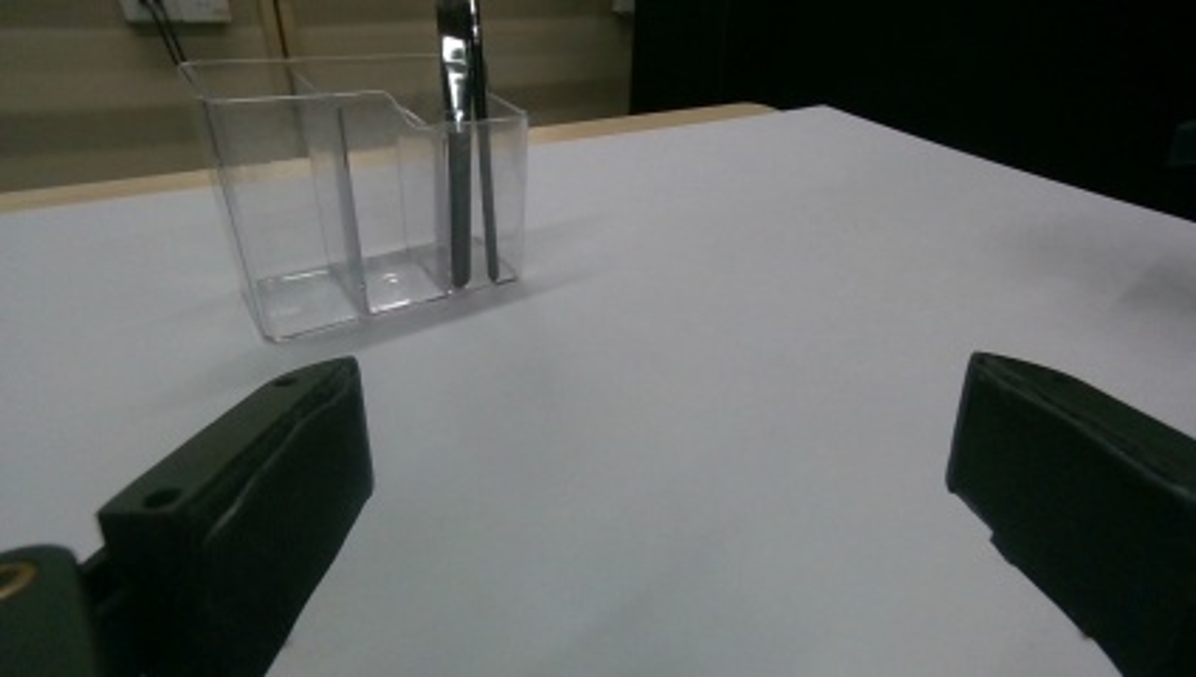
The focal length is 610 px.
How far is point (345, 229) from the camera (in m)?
0.252
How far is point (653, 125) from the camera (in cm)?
65.4
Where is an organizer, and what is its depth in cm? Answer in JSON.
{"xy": [331, 133], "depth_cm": 22.9}
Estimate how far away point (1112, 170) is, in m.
0.873
